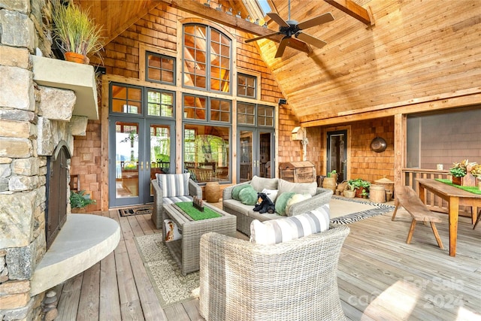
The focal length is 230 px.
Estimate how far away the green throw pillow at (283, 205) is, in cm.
329.9
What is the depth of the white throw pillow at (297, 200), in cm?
316.9
